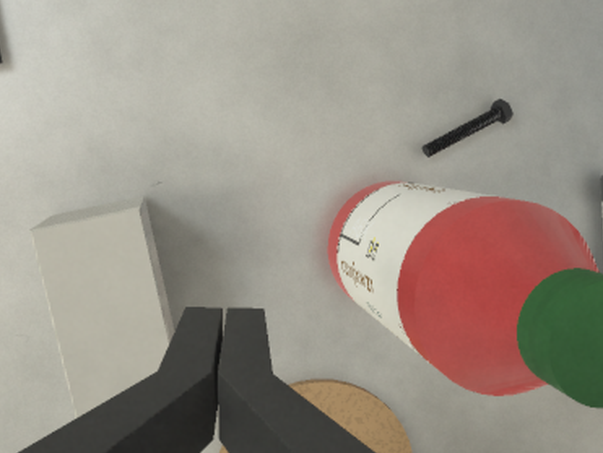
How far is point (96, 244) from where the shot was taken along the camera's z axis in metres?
0.21

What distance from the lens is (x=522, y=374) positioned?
166 millimetres

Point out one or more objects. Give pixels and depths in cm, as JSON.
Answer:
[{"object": "bolt", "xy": [470, 127], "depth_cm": 27.2}, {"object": "box", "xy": [104, 297], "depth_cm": 20.9}, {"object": "bottle", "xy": [496, 293], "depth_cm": 16.3}]

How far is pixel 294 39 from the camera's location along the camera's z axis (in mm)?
257

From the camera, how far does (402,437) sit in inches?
11.30

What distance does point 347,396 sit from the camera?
27.9cm

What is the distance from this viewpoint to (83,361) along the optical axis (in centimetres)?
21.0

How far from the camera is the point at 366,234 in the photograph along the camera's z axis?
0.750ft

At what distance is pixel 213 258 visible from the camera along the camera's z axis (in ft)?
0.86
